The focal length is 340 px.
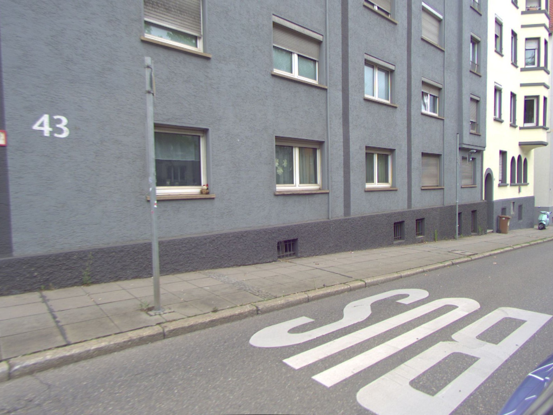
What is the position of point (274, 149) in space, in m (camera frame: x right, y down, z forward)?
(-0.05, -1.36, 8.36)

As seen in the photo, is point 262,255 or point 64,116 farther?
point 262,255

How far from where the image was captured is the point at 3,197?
4.54m

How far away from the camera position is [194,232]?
6525 mm

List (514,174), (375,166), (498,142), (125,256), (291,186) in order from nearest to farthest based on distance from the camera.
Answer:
(125,256) → (291,186) → (375,166) → (498,142) → (514,174)

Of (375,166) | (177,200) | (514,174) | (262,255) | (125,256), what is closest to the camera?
(125,256)

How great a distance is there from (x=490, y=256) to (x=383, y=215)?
10.7ft

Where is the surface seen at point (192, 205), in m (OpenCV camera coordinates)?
(-1.61, -0.03, 6.49)

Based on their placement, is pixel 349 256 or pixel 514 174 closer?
pixel 349 256

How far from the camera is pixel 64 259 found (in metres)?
5.00

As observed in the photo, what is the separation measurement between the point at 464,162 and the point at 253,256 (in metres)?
12.2

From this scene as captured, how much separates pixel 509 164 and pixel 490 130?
143 inches

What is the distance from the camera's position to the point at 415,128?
488 inches

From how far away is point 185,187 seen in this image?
6609mm

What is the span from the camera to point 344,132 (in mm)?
9615

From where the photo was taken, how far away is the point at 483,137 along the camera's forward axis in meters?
16.2

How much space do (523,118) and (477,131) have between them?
321 inches

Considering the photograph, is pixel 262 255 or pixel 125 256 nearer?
pixel 125 256

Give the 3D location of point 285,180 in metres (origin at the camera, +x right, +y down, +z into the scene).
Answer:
(0.21, -0.65, 8.67)

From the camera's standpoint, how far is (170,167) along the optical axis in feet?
30.3

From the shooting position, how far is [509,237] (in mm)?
15052

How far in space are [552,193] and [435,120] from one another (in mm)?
20015

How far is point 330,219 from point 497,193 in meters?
13.8
